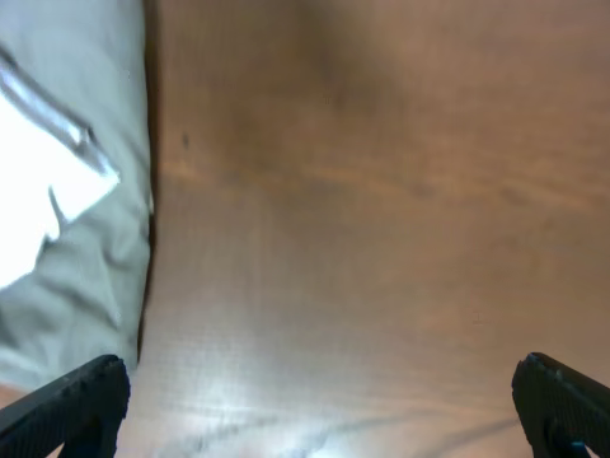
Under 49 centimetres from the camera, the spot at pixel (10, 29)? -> Yes
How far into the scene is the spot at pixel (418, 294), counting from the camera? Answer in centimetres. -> 33.7 centimetres
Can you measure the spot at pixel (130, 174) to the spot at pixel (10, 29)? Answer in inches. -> 4.3 inches
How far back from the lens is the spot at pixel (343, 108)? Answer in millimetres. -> 339 millimetres
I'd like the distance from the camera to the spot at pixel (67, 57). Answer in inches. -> 10.3 inches
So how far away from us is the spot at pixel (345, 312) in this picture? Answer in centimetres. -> 33.1 centimetres
